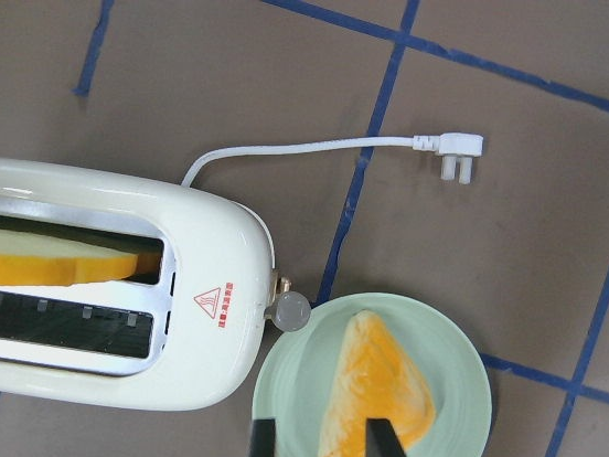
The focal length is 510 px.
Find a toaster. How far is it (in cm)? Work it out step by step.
Pixel: (166, 339)
Edges: (97, 403), (125, 175)
Apparent span = √((125 − 97)² + (403 − 175)²) = 230 px
Actual span ≈ 12.7 cm
Depth = focal length × actual span / apparent span = 510 × 12.7 / 230 = 28.2 cm
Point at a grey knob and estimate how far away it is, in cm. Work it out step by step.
Pixel: (288, 311)
Edges: (276, 326), (305, 297)
Apparent span = √((305 − 276)² + (326 − 297)²) = 41 px
Actual span ≈ 2.4 cm
Depth = focal length × actual span / apparent span = 510 × 2.4 / 41 = 29.9 cm
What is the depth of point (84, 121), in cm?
42.6
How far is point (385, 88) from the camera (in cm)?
42.9
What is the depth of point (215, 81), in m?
0.426
